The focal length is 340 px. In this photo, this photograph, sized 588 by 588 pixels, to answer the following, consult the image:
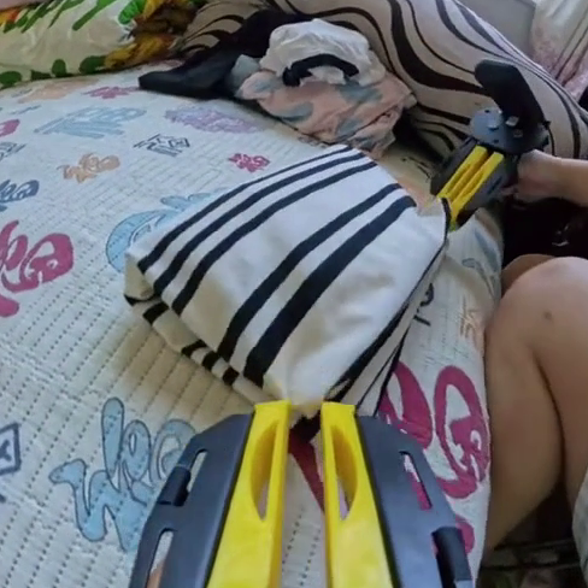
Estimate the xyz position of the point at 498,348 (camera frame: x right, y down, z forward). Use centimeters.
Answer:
(18.3, 3.9, 27.0)

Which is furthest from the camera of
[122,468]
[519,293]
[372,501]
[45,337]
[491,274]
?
[491,274]

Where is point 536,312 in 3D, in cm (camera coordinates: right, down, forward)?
(20.8, 0.3, 25.2)

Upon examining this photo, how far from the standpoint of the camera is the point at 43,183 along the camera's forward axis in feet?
0.998

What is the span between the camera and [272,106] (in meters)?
0.534

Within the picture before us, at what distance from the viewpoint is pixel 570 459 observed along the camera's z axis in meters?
0.191

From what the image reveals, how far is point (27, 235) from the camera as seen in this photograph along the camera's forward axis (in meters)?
0.245

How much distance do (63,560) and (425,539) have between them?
0.169 metres

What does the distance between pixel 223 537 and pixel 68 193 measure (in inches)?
13.81

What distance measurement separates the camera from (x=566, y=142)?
0.433 meters

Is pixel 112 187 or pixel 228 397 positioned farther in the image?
pixel 112 187

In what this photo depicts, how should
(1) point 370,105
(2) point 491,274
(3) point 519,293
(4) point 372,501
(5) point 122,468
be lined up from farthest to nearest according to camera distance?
(1) point 370,105 > (2) point 491,274 > (3) point 519,293 > (5) point 122,468 > (4) point 372,501

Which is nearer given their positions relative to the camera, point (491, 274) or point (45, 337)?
point (45, 337)

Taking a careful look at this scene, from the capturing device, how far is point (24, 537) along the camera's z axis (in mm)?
107

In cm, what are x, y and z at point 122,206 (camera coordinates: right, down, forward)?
(-15.3, -8.7, 29.1)

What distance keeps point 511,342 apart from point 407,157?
0.424 meters

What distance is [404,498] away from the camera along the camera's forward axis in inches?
2.76

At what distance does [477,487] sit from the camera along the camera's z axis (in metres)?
0.185

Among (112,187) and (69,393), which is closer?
(69,393)

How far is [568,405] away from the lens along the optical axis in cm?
20.3

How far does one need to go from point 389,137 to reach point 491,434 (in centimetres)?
47.1

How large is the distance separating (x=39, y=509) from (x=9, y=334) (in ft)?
0.388

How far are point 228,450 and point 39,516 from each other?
0.429 feet
